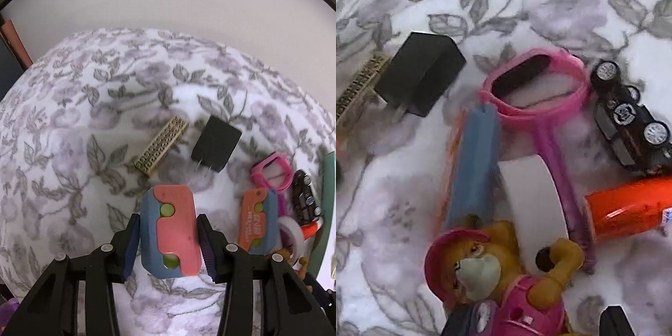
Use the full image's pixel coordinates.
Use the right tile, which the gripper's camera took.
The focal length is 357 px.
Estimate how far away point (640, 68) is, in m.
0.19
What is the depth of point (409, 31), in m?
0.26
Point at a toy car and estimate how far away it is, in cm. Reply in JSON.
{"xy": [634, 120], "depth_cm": 15.1}
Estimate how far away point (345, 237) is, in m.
0.20
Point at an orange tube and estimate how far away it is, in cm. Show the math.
Position in the image: (636, 206)
Endpoints: (655, 177), (666, 227)
Apparent size = sqrt((666 - 655)^2 + (227 - 177)^2) = 51 px
Physical size ≈ 2.2 cm
Depth = focal length * physical size / apparent size = 357 * 2.2 / 51 = 15.4 cm
